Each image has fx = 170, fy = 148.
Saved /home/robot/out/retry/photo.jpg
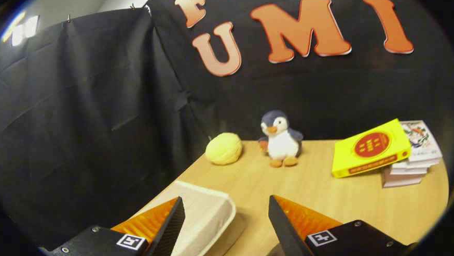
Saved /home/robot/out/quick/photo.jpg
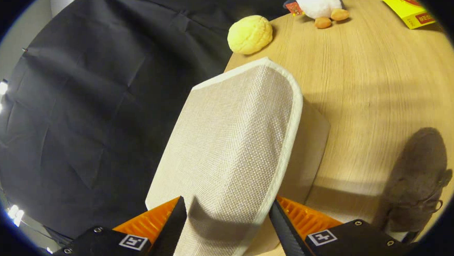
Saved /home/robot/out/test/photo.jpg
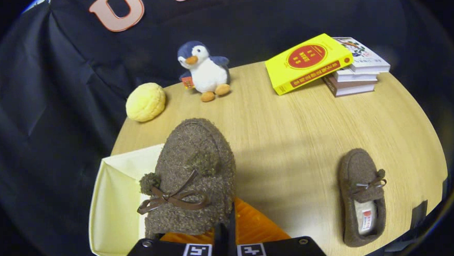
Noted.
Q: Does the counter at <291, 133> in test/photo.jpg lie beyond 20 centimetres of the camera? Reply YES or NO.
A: YES.
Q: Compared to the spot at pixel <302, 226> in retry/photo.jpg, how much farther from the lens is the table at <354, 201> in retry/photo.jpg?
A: About 25.5 centimetres.
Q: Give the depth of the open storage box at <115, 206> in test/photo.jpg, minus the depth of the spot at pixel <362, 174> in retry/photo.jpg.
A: -12.8 centimetres.
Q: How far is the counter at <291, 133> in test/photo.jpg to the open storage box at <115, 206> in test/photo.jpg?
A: About 45.8 centimetres.
